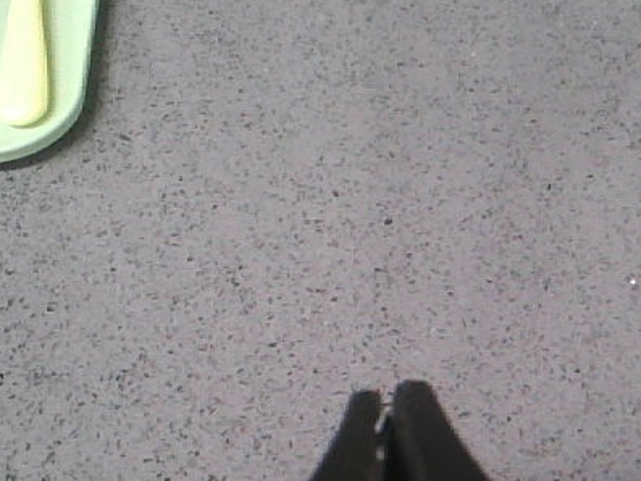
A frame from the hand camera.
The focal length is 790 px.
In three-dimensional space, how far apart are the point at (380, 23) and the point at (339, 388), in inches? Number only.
7.8

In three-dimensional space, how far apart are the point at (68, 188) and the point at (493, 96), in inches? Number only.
7.7

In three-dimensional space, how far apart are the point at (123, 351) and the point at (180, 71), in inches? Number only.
5.8

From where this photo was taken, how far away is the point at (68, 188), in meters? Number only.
0.350

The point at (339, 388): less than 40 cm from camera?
yep

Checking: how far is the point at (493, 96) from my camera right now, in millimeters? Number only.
371

